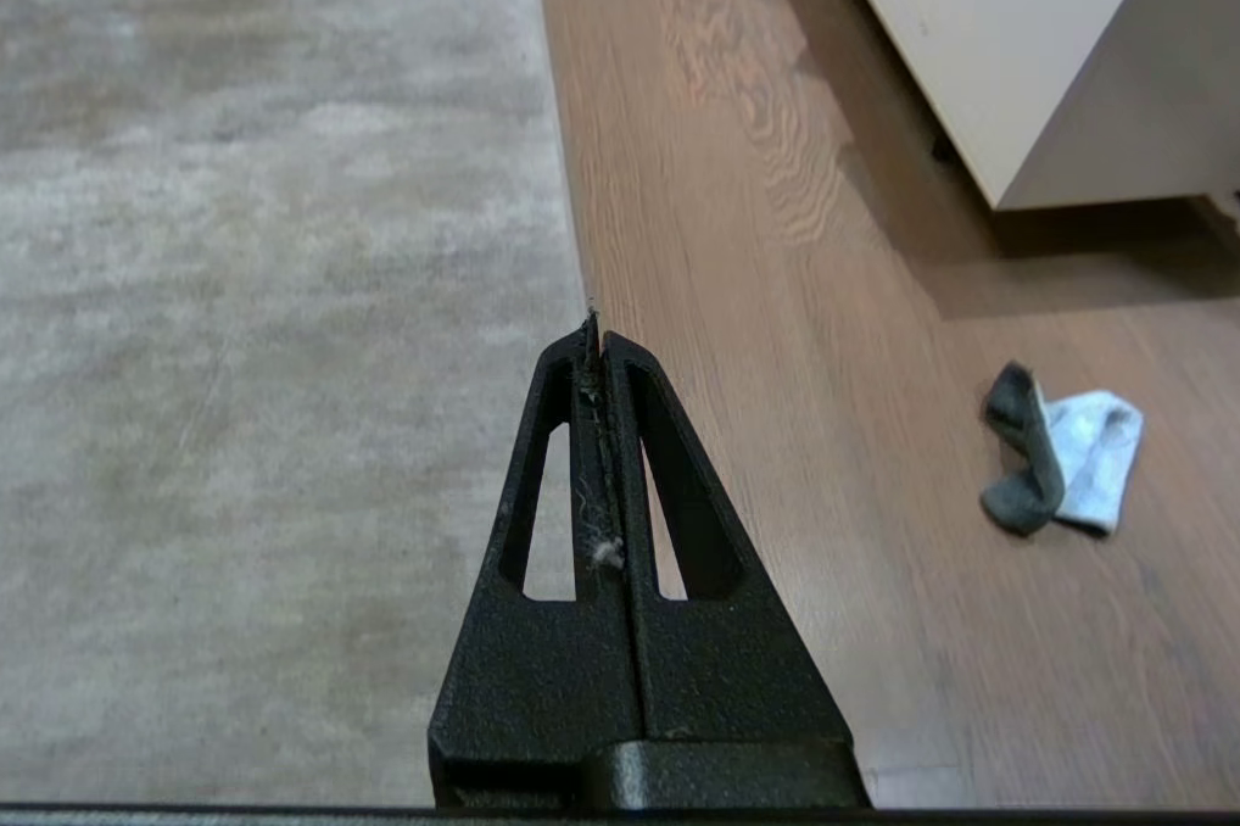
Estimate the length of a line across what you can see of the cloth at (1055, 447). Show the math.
True size ≈ 14.4 cm
Edges: (1032, 533), (1069, 398)
Apparent size = √((1069 − 1032)² + (533 − 398)²) = 140 px
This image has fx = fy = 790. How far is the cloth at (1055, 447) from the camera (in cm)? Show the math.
Depth = focal length × true size / apparent size = 790 × 14.4 / 140 = 81.3 cm
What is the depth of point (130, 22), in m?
1.328
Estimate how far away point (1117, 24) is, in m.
0.704
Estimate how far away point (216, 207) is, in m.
1.072
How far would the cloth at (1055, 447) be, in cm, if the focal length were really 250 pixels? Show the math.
Depth = focal length × true size / apparent size = 250 × 14.4 / 140 = 25.7 cm
